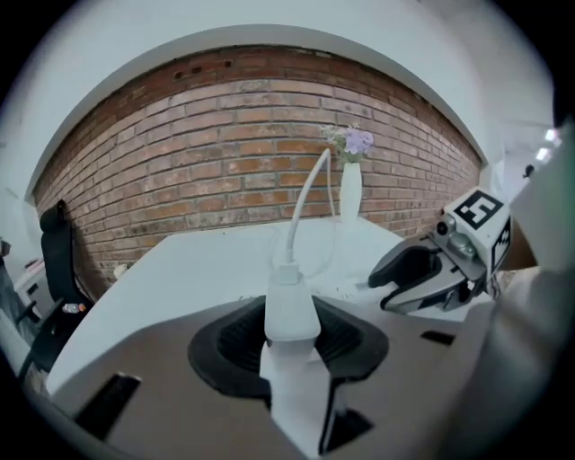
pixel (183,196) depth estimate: 426 millimetres
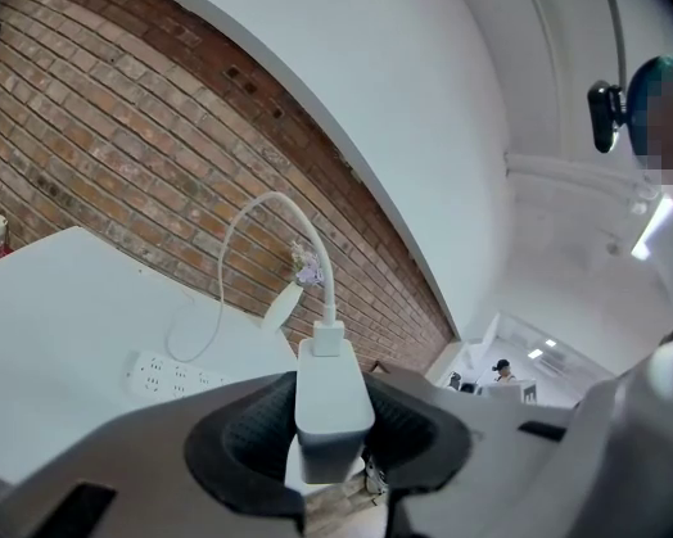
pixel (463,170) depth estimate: 954 millimetres
